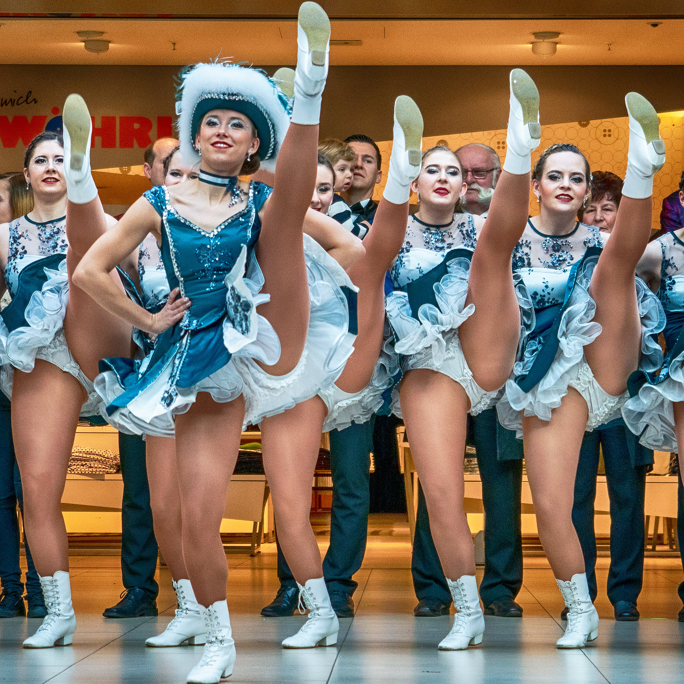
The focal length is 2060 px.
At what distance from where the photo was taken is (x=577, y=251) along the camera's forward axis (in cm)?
673

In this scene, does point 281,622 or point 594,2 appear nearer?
point 281,622

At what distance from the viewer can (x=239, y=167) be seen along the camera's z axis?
208 inches

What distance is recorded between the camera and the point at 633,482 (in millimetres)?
7672

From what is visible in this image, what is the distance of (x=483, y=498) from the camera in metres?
8.10

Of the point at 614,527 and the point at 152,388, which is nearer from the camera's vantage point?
the point at 152,388

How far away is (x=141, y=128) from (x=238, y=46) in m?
1.74

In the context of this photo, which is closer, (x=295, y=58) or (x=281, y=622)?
(x=281, y=622)

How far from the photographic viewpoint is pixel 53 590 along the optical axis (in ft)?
20.5

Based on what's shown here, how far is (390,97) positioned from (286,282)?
12.2 metres

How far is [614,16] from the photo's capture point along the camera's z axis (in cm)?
1437

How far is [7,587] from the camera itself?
7.59 metres

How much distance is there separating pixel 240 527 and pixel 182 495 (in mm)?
7679

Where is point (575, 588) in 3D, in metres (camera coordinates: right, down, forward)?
(0.70, 0.74, 6.19)

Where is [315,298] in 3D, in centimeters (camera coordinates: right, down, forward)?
(-7, -12, 552)

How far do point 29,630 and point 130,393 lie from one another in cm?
192

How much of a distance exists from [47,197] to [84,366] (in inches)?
29.5

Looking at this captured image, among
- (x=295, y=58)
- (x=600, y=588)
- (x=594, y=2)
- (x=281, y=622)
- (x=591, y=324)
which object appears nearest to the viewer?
(x=591, y=324)

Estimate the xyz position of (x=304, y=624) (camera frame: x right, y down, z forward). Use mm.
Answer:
(-121, 916, 6676)

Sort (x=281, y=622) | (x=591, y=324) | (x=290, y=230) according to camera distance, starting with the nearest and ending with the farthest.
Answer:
(x=290, y=230)
(x=591, y=324)
(x=281, y=622)

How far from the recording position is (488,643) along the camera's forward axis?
21.0 feet

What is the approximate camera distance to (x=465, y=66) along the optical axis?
56.2ft

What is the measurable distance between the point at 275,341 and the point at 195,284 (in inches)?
10.2
